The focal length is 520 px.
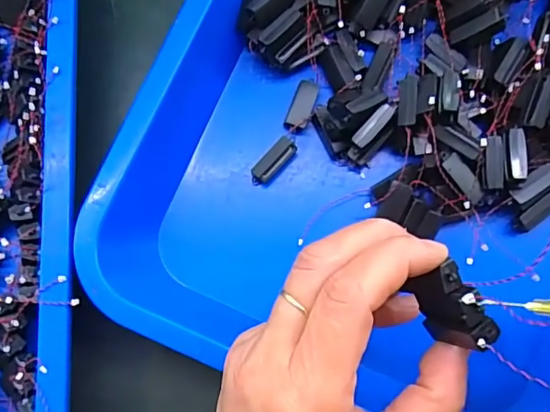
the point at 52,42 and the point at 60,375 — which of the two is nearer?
the point at 60,375

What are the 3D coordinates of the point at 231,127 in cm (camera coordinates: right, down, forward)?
(-2.5, -4.6, 30.5)

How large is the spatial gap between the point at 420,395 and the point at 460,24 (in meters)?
0.199

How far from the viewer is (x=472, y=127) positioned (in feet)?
0.901

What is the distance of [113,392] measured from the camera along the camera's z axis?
281 mm

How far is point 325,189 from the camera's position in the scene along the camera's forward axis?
0.974 feet

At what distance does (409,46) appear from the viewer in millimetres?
299

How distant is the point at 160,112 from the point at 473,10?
175 millimetres

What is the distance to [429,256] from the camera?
0.183 m

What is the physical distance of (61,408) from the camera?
0.781 feet

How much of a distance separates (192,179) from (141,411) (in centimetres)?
12.9

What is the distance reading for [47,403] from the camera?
0.777ft

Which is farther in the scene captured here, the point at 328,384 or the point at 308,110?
the point at 308,110

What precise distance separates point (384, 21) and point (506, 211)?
12.8cm

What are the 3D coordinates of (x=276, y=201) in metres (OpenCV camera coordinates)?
(0.001, -0.003, 0.297)

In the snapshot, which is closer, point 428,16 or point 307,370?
point 307,370

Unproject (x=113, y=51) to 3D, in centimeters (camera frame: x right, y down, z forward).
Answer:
(-9.8, -9.3, 31.4)

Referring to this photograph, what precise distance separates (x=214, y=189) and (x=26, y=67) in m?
0.122

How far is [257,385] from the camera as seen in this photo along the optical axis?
18.3 cm

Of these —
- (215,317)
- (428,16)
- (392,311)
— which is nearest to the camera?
(392,311)

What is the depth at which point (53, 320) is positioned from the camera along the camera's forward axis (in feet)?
0.799

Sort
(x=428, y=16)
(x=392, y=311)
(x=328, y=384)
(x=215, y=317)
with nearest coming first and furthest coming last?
(x=328, y=384) < (x=392, y=311) < (x=215, y=317) < (x=428, y=16)

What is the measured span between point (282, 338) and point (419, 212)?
123 mm
